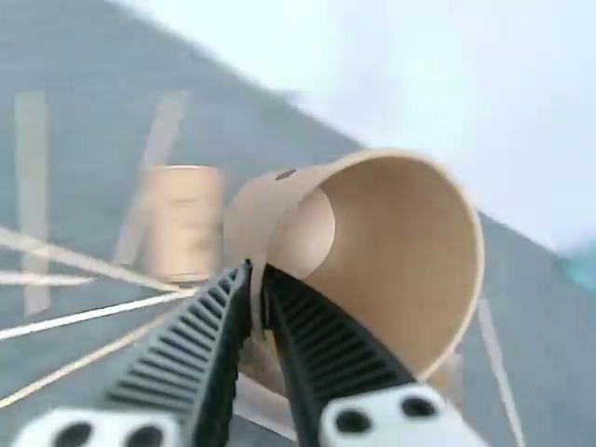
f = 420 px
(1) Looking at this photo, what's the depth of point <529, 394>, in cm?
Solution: 47.4 cm.
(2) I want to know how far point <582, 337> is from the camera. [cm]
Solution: 54.8 cm.
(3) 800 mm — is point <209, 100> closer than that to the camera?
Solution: Yes.
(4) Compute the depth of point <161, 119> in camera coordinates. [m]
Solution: 0.433 m.
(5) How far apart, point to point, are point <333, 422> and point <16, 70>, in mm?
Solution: 446 mm.
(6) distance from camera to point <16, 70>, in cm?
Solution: 38.6 cm.
